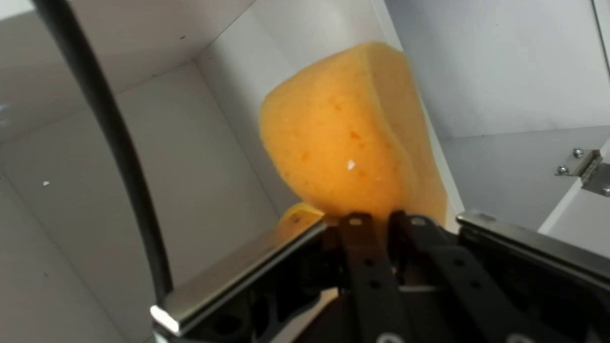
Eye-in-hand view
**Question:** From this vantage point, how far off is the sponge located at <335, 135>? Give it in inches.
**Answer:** 5.6 in

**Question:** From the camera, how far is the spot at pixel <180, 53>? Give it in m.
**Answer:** 0.336 m

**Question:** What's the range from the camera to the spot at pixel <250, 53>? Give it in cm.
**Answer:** 31.6 cm

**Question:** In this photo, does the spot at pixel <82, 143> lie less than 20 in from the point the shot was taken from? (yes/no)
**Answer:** yes

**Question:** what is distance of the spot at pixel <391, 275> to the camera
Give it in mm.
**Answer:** 92 mm

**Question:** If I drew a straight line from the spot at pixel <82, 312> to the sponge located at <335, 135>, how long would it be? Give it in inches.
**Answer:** 12.7 in

